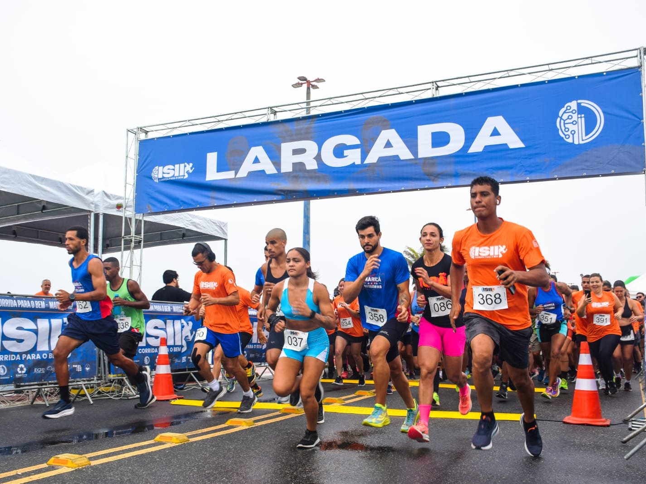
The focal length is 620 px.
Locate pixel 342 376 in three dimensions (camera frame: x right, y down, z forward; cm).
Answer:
(45, 305, 1407)

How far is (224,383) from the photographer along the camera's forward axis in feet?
37.8

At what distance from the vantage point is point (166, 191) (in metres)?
13.4

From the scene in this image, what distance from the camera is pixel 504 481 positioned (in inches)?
165

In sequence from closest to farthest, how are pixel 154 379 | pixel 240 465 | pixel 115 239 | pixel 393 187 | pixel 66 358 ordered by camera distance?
pixel 240 465 < pixel 66 358 < pixel 154 379 < pixel 393 187 < pixel 115 239

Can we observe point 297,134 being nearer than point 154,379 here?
No

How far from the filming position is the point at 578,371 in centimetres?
693

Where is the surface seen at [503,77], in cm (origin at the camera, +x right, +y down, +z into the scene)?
(323, -295, 1120)

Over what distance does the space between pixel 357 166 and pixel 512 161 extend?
283 cm

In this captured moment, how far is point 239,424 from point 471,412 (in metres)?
3.03

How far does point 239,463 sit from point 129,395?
227 inches

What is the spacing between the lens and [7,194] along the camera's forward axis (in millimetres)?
14223

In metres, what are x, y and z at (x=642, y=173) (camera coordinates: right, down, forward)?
(5.15, -1.10, 10.12)

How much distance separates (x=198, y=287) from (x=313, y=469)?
446 centimetres

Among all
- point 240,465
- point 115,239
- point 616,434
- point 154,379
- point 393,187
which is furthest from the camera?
point 115,239

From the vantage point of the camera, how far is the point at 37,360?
8641 mm

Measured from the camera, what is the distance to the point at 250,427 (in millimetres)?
6437

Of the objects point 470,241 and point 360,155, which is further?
point 360,155

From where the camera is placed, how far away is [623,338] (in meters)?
11.0

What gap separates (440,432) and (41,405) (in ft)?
19.5

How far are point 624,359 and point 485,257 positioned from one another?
7.65 meters

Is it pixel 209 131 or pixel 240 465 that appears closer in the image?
pixel 240 465

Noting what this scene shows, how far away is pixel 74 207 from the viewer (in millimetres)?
13630
